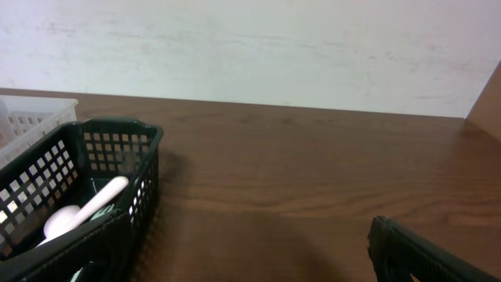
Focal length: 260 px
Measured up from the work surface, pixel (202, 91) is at 3.0 cm.
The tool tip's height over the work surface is 16.8 cm.
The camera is 24.7 cm above the work surface.
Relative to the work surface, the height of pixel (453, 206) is 0.0 cm.
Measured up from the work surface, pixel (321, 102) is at 1.8 cm.
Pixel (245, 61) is 10.6 cm above the work surface.
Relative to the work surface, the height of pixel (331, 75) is 8.6 cm.
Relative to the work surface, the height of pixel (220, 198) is 0.0 cm.
